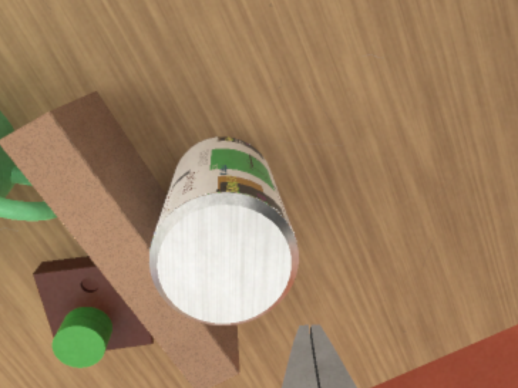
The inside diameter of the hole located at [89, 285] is 1.2 cm.
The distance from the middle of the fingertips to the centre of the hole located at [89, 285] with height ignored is 13.8 cm.
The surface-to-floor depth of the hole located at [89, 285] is 0.4 cm.
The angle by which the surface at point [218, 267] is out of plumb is 90°.
